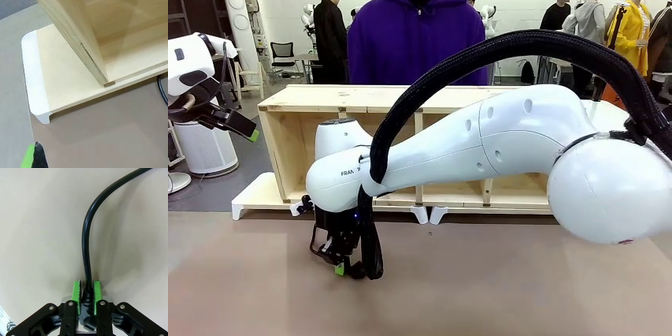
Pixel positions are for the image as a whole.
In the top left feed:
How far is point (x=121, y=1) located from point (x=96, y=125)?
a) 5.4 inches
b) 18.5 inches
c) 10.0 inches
c
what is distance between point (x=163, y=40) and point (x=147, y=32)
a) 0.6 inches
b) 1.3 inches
b
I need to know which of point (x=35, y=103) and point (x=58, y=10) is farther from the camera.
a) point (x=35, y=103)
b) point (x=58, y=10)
a
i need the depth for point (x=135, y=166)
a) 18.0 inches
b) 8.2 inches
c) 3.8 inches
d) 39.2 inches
a
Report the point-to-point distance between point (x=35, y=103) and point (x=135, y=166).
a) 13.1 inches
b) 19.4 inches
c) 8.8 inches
c
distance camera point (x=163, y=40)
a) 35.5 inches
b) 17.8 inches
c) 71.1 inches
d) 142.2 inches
b
